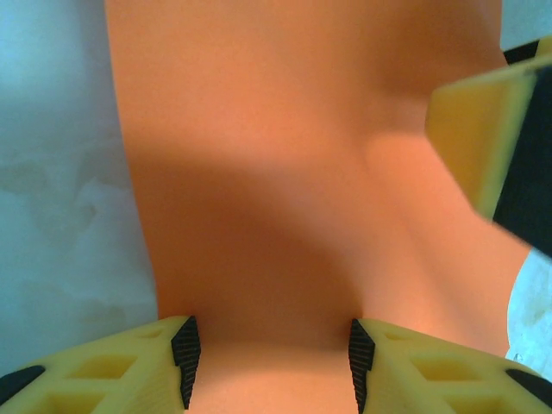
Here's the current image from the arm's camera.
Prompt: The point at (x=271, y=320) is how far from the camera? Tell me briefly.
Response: About 4.1 inches.

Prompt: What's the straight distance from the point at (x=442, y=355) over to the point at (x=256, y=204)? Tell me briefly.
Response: Around 2.3 inches.

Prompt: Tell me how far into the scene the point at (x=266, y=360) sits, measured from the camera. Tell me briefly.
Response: Close to 4.1 inches.

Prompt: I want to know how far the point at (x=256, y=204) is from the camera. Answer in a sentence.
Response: It's roughly 3.9 inches from the lens.

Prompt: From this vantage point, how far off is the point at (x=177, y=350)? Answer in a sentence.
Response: I'd say 3.1 inches.

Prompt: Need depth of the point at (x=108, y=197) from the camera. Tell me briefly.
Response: 3.2 inches, roughly.

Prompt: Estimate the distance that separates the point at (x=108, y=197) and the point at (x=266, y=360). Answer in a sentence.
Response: My estimate is 2.6 inches.

